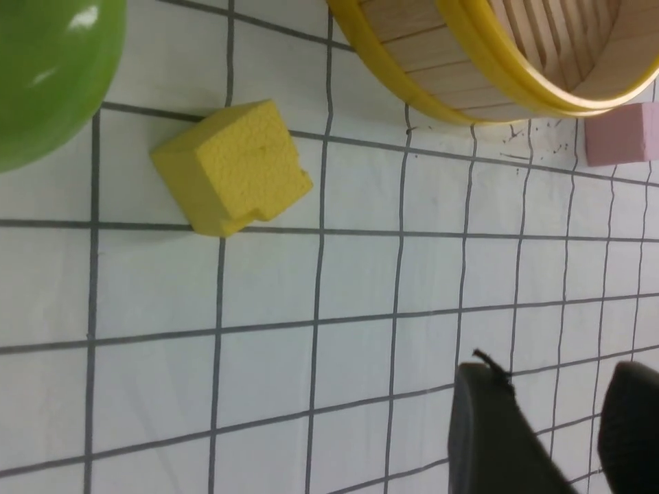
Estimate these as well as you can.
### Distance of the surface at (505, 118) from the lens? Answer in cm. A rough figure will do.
30 centimetres.

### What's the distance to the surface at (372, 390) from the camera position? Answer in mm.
294 millimetres.

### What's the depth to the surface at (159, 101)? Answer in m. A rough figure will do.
0.22 metres.

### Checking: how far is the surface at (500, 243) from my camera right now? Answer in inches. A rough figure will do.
14 inches.

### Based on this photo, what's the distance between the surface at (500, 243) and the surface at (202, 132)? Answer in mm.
205 millimetres.

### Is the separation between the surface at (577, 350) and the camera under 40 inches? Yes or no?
Yes.

